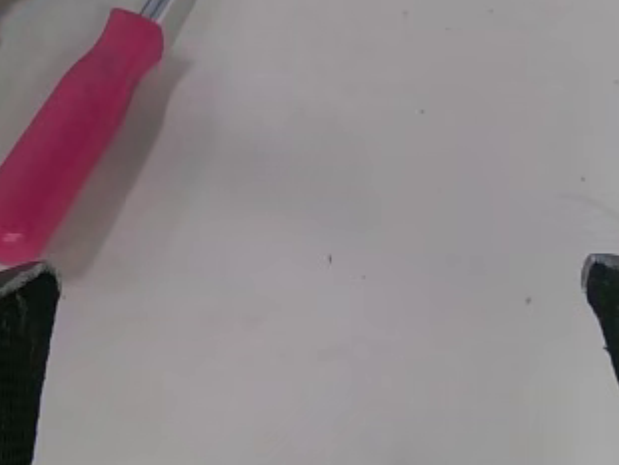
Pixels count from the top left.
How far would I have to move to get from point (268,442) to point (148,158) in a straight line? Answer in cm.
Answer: Around 8.5 centimeters
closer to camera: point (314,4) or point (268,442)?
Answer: Point (268,442)
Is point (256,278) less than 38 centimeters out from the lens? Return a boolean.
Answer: True
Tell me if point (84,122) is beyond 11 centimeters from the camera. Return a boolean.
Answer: True
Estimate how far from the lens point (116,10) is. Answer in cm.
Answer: Around 22.6 centimeters
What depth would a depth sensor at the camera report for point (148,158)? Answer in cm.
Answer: Around 22.0 centimeters
